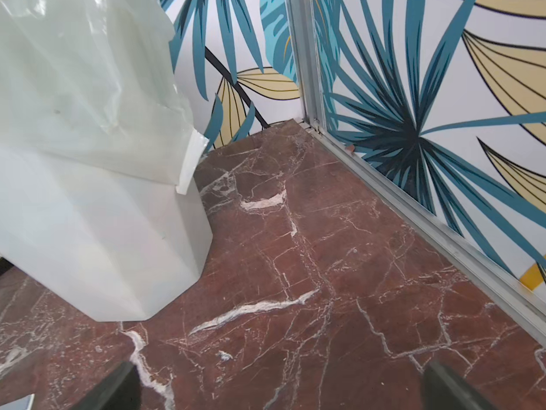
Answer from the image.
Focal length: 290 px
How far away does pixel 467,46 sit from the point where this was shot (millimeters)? 253mm.
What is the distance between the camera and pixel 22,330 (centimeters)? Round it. It's about 33cm away.
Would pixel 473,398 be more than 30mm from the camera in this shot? yes
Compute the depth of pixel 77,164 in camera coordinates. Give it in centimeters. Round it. About 19cm.
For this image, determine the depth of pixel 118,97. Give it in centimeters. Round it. I'd say 18cm.
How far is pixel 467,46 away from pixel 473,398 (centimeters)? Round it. Looks like 28cm.
